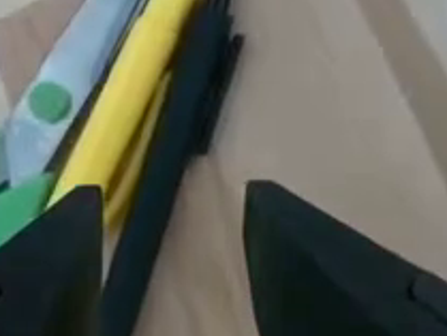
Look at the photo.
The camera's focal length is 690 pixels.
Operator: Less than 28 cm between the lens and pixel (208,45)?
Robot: Yes
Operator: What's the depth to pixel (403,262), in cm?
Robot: Approximately 8.2 cm
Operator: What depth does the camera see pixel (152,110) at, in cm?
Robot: Approximately 16.5 cm
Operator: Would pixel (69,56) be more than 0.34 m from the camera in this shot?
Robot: No
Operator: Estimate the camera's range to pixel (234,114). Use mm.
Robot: Approximately 168 mm
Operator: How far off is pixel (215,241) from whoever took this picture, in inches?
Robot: Approximately 6.6 in
